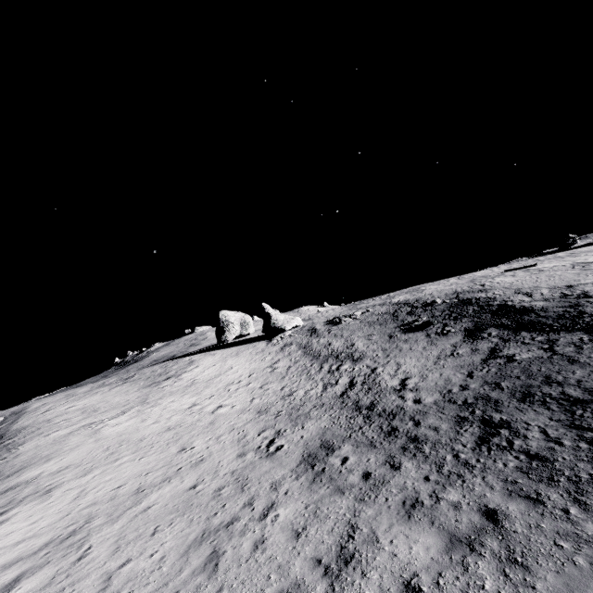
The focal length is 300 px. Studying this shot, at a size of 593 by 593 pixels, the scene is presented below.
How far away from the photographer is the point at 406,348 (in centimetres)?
2814

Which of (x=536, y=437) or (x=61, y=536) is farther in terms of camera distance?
(x=61, y=536)

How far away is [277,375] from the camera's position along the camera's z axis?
103 feet

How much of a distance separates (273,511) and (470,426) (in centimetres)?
809

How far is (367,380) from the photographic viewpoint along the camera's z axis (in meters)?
23.4

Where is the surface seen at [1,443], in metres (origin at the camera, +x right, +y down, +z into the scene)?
(-24.34, 12.11, 24.45)

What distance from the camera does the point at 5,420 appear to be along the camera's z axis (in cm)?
3391

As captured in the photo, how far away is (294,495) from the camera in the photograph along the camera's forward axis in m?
10.2

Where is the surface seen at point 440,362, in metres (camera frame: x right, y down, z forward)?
(10.68, 4.91, 21.98)

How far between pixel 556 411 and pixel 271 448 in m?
12.2

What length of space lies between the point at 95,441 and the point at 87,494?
28.5ft

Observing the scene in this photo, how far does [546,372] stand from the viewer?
1416 centimetres

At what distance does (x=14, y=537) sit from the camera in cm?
1087

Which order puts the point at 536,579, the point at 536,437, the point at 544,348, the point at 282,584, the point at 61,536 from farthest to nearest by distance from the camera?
1. the point at 544,348
2. the point at 61,536
3. the point at 536,437
4. the point at 282,584
5. the point at 536,579

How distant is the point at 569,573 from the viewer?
492 cm

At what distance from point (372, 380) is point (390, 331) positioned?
1355cm

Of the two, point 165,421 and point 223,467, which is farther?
point 165,421

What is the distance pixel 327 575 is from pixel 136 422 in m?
22.8

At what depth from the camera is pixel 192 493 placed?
12070 mm

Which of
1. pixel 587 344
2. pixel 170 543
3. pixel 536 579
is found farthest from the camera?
pixel 587 344

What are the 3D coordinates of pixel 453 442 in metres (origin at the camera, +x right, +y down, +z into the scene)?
(5.72, 5.32, 10.80)

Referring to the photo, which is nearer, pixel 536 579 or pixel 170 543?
pixel 536 579

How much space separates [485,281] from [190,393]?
4162 cm
